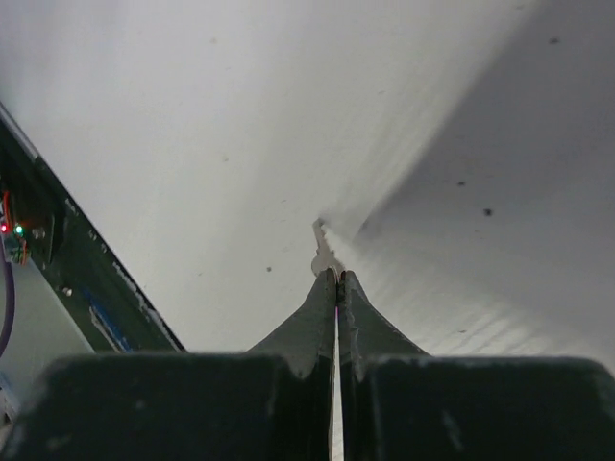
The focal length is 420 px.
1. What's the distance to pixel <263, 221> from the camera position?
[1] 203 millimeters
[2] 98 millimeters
1
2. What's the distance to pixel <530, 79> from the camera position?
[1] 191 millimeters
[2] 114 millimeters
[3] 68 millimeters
2
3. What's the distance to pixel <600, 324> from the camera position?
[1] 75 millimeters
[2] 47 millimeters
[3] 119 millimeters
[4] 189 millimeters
3
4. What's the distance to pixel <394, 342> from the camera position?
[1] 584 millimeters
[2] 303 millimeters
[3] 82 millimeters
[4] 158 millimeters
3
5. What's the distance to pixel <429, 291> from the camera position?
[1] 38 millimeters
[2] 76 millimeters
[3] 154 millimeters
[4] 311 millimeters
3
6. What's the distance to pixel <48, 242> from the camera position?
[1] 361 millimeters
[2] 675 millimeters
1
